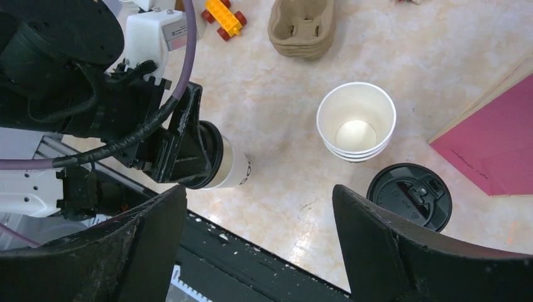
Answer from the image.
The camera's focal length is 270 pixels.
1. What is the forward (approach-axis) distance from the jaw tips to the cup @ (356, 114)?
Around 0.221 m forward.
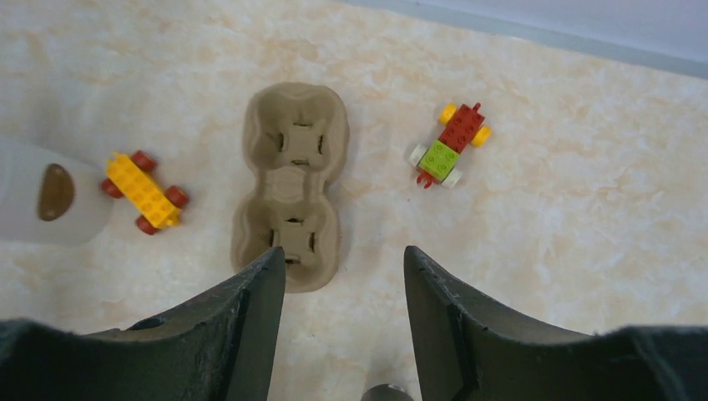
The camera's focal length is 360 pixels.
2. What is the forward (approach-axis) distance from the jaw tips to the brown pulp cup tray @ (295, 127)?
Around 0.252 m forward.
